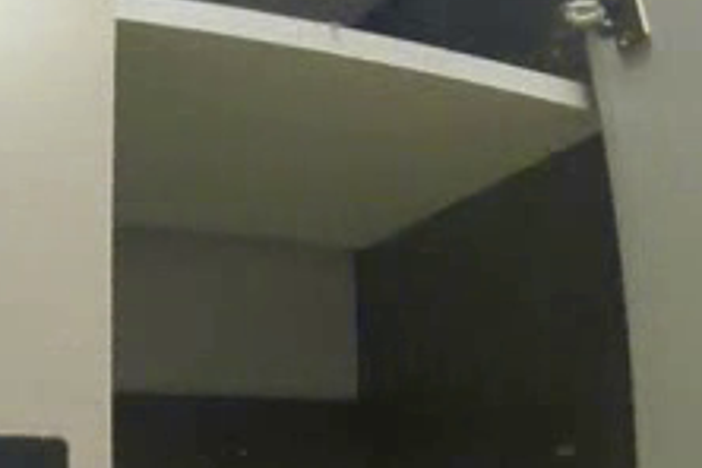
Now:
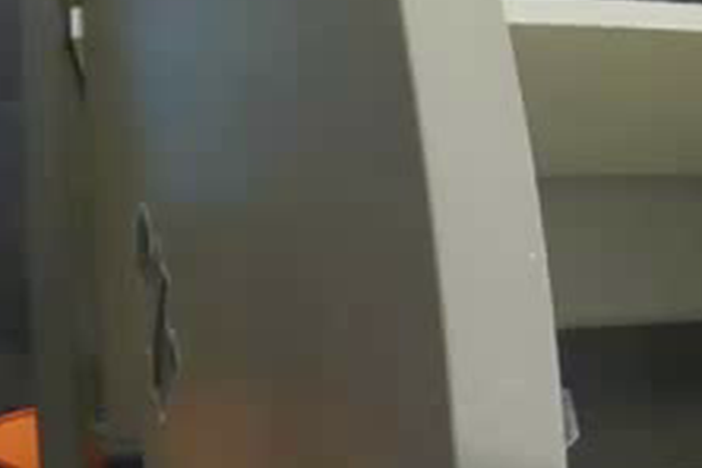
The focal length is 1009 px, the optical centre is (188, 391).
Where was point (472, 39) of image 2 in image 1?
moved
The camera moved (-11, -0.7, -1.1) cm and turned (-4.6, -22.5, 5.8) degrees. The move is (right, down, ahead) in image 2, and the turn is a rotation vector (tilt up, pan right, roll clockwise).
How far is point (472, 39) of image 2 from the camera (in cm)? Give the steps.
Match in image 1: it moved, so can't triangulate
Depth ~ 11.6 cm
